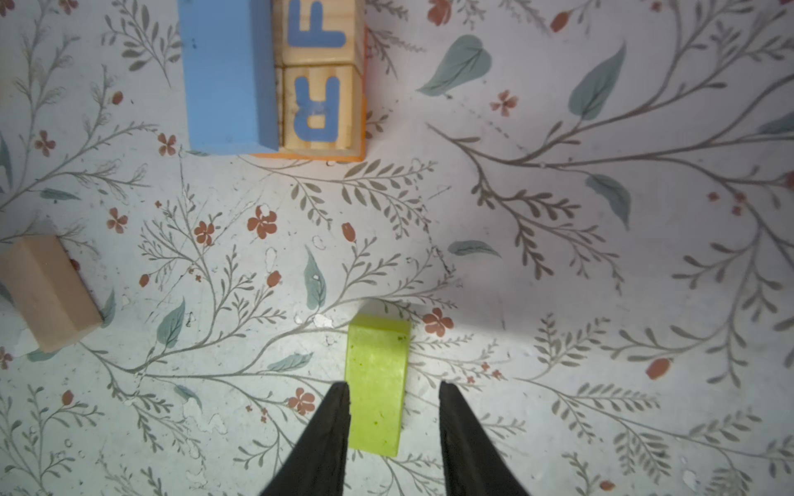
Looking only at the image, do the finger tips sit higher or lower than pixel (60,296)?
lower
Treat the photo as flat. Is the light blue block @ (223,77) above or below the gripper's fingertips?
above
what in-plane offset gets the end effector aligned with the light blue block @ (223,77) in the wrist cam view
left 5.9 cm, then up 9.2 cm
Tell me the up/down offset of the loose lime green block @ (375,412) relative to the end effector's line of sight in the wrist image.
down 4.2 cm
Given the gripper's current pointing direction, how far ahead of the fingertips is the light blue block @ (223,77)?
5.2 cm
